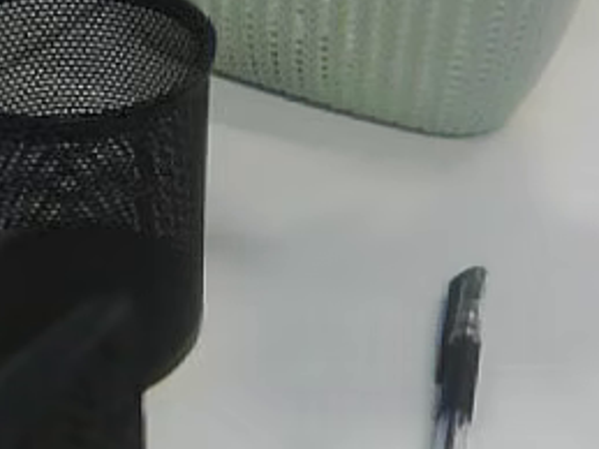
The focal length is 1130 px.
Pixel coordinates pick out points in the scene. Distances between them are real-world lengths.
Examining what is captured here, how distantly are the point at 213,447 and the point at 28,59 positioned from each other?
4.92 inches

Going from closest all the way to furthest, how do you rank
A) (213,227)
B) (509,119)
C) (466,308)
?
(466,308)
(213,227)
(509,119)

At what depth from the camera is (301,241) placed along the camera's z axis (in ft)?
1.354

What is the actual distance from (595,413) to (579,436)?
0.039ft

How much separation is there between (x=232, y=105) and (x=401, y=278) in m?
0.123

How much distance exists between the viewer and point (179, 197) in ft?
1.065

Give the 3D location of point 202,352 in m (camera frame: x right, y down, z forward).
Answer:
(-0.029, 0.039, 0.368)

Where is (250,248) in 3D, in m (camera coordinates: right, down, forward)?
(-0.017, 0.008, 0.408)

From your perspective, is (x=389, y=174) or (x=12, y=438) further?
(x=389, y=174)

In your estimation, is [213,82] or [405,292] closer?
[405,292]

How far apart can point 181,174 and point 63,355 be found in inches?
8.36

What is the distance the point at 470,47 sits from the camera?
1.412ft

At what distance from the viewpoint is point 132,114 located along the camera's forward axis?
29.3 cm

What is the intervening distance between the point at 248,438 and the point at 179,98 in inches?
4.09

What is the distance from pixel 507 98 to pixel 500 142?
0.83 inches

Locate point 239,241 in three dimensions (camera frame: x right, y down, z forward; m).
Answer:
(-0.021, 0.006, 0.411)

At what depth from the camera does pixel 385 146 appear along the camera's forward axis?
46.2 centimetres

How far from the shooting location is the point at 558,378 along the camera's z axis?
0.367 m

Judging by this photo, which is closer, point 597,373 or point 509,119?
point 597,373

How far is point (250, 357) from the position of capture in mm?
367

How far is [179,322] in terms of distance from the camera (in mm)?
354

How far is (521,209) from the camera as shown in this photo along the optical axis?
0.435 metres

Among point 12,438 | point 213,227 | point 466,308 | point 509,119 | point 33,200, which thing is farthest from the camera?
point 509,119
